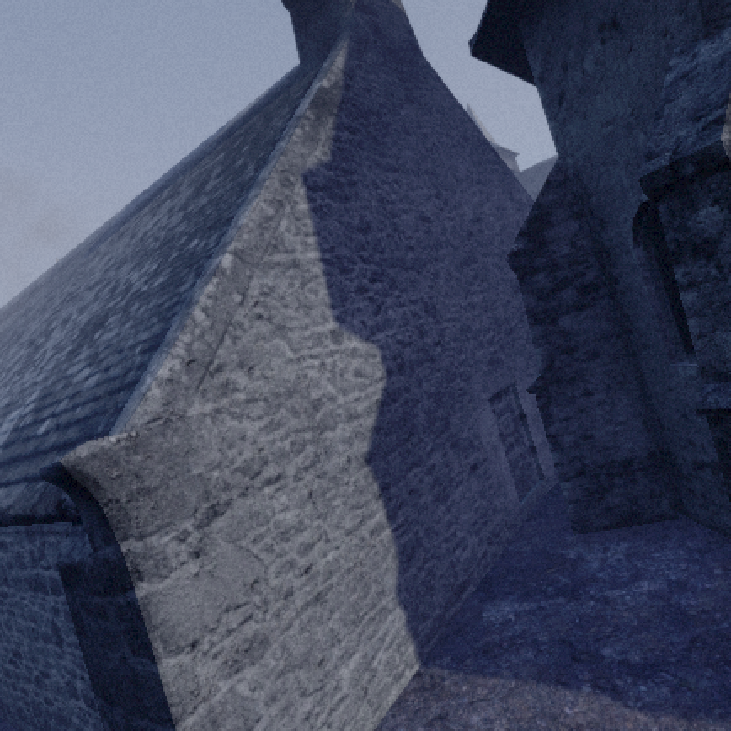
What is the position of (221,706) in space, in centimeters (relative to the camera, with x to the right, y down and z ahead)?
(-103, 244, 403)

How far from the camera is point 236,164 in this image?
27.4 feet

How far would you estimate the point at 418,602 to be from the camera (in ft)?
20.2

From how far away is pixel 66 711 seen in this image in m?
6.04

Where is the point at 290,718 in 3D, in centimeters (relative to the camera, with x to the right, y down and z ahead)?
(-60, 281, 448)

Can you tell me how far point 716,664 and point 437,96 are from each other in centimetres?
926

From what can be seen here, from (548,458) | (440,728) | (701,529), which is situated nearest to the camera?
(440,728)

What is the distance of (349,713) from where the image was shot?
500cm

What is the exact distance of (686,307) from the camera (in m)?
4.26

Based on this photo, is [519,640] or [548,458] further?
[548,458]

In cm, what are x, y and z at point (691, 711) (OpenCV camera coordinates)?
(252, 266, 430)

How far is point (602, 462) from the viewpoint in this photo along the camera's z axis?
24.8 ft

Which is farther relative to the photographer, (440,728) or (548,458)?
(548,458)

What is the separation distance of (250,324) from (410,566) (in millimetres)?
3271

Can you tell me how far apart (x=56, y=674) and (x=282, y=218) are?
5.46 meters

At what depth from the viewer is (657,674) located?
15.6 feet

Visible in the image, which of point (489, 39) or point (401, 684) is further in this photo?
point (489, 39)

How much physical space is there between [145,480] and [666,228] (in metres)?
4.42

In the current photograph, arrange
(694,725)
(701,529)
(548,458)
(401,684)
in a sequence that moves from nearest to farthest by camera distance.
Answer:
(694,725) < (401,684) < (701,529) < (548,458)

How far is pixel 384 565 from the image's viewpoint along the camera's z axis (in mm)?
5808

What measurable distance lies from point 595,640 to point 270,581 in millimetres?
3306

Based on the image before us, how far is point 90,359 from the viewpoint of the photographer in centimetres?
702

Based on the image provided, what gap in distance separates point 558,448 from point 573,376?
1064 mm
